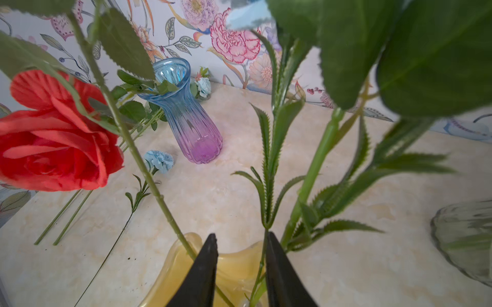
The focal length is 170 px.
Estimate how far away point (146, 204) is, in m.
0.42
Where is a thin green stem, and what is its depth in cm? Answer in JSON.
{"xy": [65, 228], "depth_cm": 42.5}
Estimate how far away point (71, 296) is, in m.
0.35
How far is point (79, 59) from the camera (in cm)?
56.0
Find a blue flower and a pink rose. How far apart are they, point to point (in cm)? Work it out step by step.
Blue flower: pixel (159, 159), depth ≈ 42.6 cm
Pink rose: pixel (236, 44), depth ≈ 46.1 cm
Gap in the image plane ≈ 34.3 cm
Depth gap = 46.1 - 42.6 = 3.5 cm
Total distance = sqrt(gap in the image plane^2 + depth gap^2) = sqrt(34.3^2 + 3.5^2) = 34.5 cm
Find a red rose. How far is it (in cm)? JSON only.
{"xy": [60, 154], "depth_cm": 11.7}
